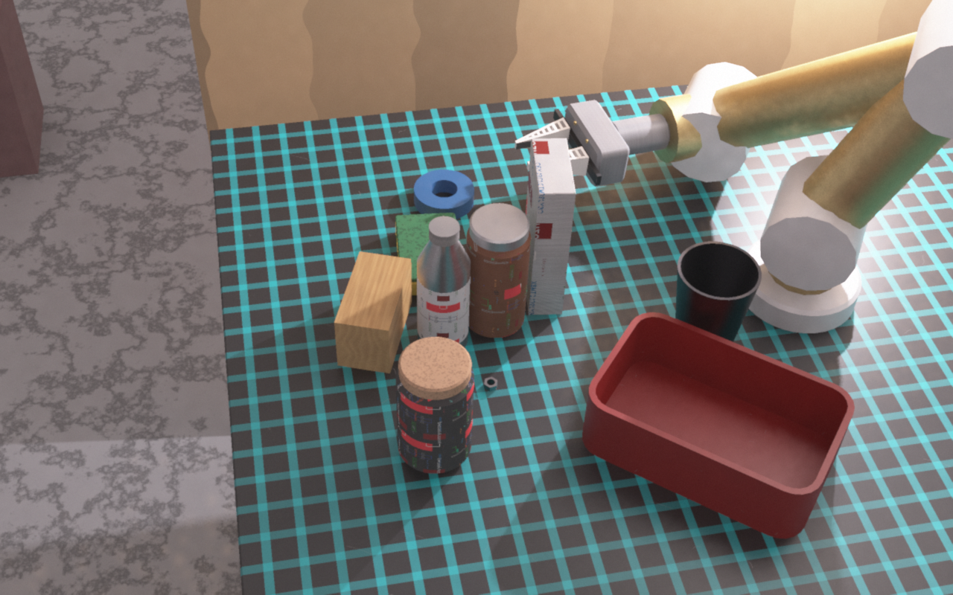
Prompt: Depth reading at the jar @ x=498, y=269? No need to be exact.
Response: The depth is 1.2m.

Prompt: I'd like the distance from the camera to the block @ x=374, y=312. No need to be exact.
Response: Roughly 1.2m from the viewpoint.

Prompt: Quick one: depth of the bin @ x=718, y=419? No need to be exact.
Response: Somewhere near 1.2m.

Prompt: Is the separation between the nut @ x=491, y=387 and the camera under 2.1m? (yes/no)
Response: yes

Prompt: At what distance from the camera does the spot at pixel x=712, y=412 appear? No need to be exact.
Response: 1.2m, roughly.

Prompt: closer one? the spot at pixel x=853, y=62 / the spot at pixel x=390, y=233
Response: The spot at pixel x=853, y=62 is in front.

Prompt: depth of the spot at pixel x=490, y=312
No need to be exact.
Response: The spot at pixel x=490, y=312 sits about 1.3m away.

